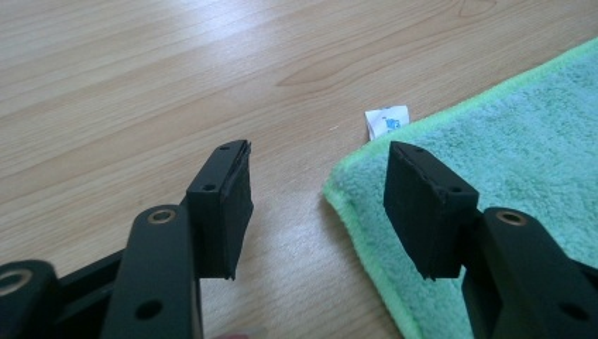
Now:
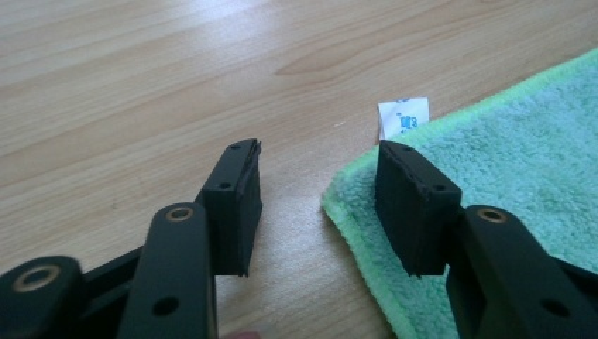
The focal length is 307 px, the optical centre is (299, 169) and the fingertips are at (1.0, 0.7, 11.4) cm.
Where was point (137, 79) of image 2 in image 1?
[155, 93]
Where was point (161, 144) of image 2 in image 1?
[179, 149]
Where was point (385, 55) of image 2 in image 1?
[373, 66]
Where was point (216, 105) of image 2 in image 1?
[225, 113]
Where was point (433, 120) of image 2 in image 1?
[417, 121]
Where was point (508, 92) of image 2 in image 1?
[481, 96]
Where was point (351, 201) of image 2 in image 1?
[349, 190]
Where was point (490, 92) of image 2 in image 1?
[466, 96]
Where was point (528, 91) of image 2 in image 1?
[499, 95]
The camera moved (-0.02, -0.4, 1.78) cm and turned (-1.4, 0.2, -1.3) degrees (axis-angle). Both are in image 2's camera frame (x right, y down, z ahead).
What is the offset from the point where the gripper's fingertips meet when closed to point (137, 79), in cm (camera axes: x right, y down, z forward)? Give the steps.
Match in image 1: (155, 93)
Lens distortion: small
With the camera's turn undone = (155, 93) rotated by (1.4, -0.2, 1.3) degrees = (155, 82)
Shift in x = 155 - 137 = 18 px
Pixels from centre = 155 - 299 = -144 px
Depth = (focal length * move right - pixels from centre * move ahead) / shift = (307 * (-0.02) - (-144) * 1.78) / 18 = (-6.14 - (-256.32)) / 18 = 250.18 / 18 = 13.9 cm
Right of the camera = (x - centre x) * depth / focal length = (137 - 299) * 13.9 / 307 = -7.3 cm
Down from the camera = (y - centre y) * depth / focal length = (79 - 169) * 13.9 / 307 = -4.1 cm
Offset = (right, down, depth) - fingertips = (-7.3, -4.1, 13.9) - (1.0, 0.7, 11.4) = (-8.3, -4.8, 2.5) cm
Would the fingertips close on that exact spot? no
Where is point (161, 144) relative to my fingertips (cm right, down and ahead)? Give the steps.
Match in image 1: (179, 149)
Lens distortion: small
With the camera's turn undone = (179, 149) rotated by (1.4, -0.2, 1.3) degrees = (178, 139)
Shift in x = 178 - 161 = 17 px
Pixels from centre = 178 - 299 = -121 px
Depth = (focal length * move right - pixels from centre * move ahead) / shift = (307 * (-0.02) - (-121) * 1.78) / 17 = (-6.14 - (-215.38)) / 17 = 209.24 / 17 = 12.3 cm
Right of the camera = (x - centre x) * depth / focal length = (161 - 299) * 12.3 / 307 = -5.5 cm
Down from the camera = (y - centre y) * depth / focal length = (144 - 169) * 12.3 / 307 = -1.0 cm
Offset = (right, down, depth) - fingertips = (-5.5, -1.0, 12.3) - (1.0, 0.7, 11.4) = (-6.5, -1.7, 0.9) cm
Would the fingertips close on that exact spot? no
